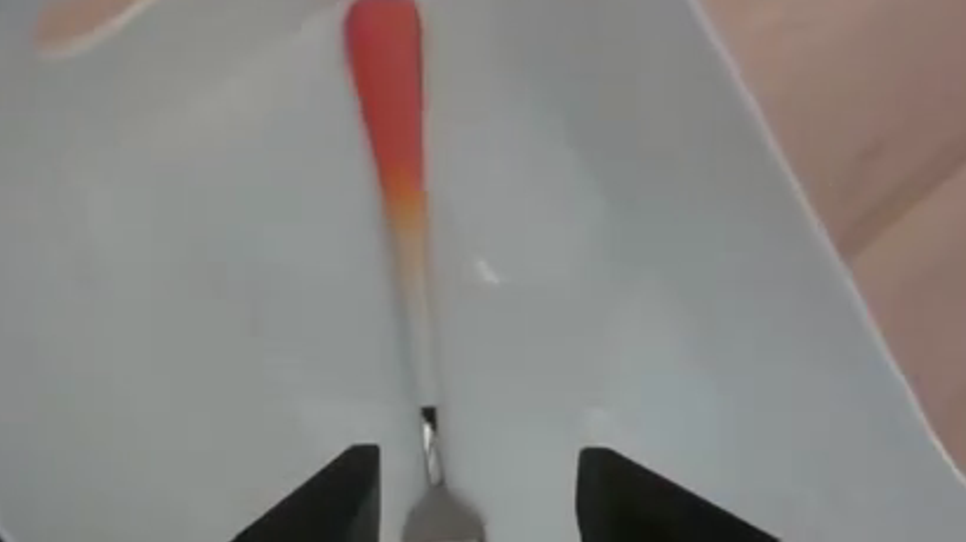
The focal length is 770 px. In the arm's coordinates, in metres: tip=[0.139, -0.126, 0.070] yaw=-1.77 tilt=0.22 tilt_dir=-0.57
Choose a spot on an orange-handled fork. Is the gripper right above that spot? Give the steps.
Orange-handled fork: pixel (413, 276)
Where the gripper would land: (434, 383)
Offset right in the image ≈ -0.005 m
Offset up in the image ≈ 0.026 m
Image right, in the arm's axes = (cos(yaw), sin(yaw)) = (cos(-1.77), sin(-1.77)) = (-0.198, -0.980)
Image up, in the arm's axes = (-sin(yaw), cos(yaw)) = (0.980, -0.198)
Move = offset right × image right + offset up × image up = -0.005 × (-0.198, -0.980) + 0.026 × (0.980, -0.198) = (0.026, 0.000) m
Goal = tip + move = (0.139, -0.126) + (0.026, 0.000) = (0.165, -0.126) m
Distance to move = √(0.026² + 0.000²) = 0.026 m
Lined up (within 0.02 m)? 0.026 ≥ 0.02, so no
